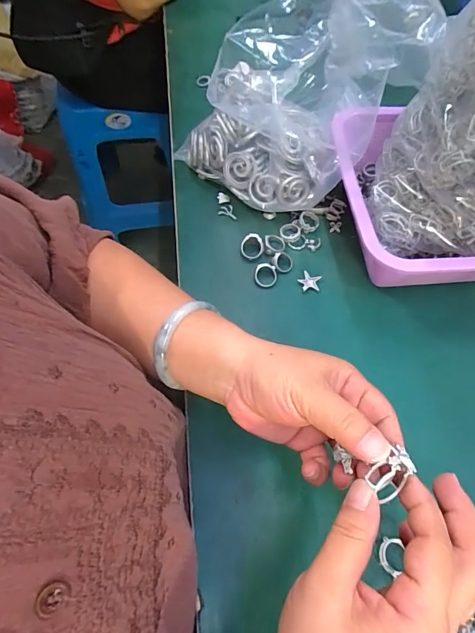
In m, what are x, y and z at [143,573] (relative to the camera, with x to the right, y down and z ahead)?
(-0.046, 0.131, 0.203)

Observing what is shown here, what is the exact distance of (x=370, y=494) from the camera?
0.631 ft

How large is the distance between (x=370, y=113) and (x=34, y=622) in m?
0.477

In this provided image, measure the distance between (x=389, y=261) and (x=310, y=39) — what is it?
210 millimetres

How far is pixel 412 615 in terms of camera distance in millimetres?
157

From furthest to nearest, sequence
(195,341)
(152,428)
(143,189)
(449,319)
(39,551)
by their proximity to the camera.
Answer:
(143,189) → (449,319) → (195,341) → (152,428) → (39,551)

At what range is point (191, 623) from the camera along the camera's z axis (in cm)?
27.0

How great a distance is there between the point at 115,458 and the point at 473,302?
1.250ft

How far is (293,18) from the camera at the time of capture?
0.322m

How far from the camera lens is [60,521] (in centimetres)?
17.9

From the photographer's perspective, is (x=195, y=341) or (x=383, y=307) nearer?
(x=195, y=341)

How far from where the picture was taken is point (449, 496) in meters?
0.203

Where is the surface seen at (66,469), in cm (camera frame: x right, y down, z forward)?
(-7.6, 7.0, 18.5)

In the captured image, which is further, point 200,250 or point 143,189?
point 143,189

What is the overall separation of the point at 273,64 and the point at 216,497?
0.363 metres

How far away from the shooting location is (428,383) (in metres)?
0.359

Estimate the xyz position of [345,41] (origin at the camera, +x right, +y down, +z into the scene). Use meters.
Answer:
(0.148, -0.370, 0.497)

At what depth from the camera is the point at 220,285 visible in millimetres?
408

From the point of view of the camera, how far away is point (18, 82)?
52.71 inches

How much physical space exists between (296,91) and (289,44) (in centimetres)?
4.9

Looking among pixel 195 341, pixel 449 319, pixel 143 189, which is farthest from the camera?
pixel 143 189

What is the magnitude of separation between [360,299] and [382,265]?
0.075m

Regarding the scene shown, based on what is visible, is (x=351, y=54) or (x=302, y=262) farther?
(x=351, y=54)
